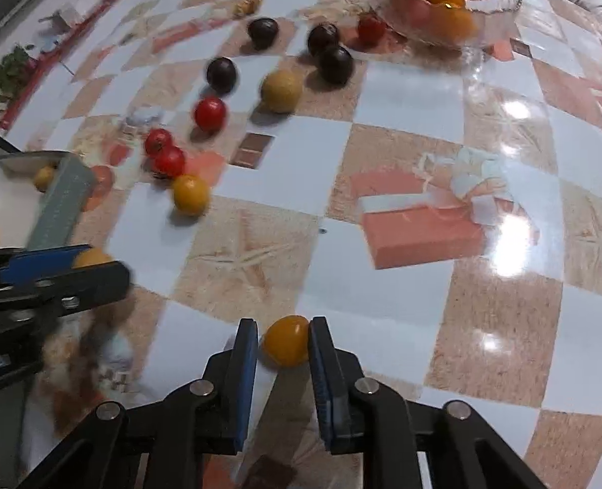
Q1. Which is closer: the surface at <184, 20>, the surface at <541, 247>? Use a full sentence.
A1. Comparing how far the surface at <184, 20> and the surface at <541, 247> are from the camera, the nearer is the surface at <541, 247>.

Q2. the depth at the surface at <209, 50>? Use a full sentence.
A2. In this image, the depth of the surface at <209, 50> is roughly 22.9 cm.

Q3. I'm trying to figure out if the surface at <139, 154> or the surface at <408, 341> is closer to the camera. Which? Use a full sentence.
A3. From the camera's viewpoint, the closer of the surface at <139, 154> and the surface at <408, 341> is the surface at <408, 341>.

Q4. From the camera's point of view, is the surface at <269, 51> more than 10 cm away?
A4. Yes.

